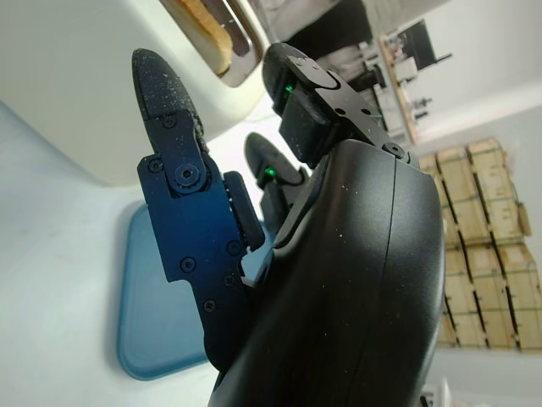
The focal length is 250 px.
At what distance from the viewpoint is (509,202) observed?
99.08 inches

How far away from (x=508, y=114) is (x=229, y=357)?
11.982 feet

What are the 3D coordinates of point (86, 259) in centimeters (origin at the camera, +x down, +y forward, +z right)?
(5.2, 21.8, -15.1)

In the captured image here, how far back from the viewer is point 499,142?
2572 mm

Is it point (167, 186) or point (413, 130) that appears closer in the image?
point (167, 186)

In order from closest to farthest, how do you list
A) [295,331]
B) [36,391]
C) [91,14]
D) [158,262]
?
1. [295,331]
2. [91,14]
3. [36,391]
4. [158,262]

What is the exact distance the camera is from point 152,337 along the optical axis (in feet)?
0.79

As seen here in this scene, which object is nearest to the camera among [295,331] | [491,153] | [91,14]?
[295,331]

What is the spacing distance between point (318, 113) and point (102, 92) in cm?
14.6

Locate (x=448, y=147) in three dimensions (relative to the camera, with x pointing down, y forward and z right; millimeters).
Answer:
(-603, 2932, 2157)

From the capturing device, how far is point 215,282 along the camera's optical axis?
72mm

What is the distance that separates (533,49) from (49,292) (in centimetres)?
401.8

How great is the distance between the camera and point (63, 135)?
7.86 inches

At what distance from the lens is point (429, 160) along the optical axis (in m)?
2.94

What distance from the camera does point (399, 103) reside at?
315.3 centimetres

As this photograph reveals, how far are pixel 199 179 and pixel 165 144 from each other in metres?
0.01

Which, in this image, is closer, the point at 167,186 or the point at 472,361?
the point at 167,186

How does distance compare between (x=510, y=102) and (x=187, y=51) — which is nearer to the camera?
(x=187, y=51)

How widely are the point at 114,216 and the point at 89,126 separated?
90 millimetres

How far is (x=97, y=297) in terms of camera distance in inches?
8.60

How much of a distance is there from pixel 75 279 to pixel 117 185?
85 mm

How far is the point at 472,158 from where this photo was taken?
265.8 centimetres

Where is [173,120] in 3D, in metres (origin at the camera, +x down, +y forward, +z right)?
(-0.024, 0.078, -0.027)
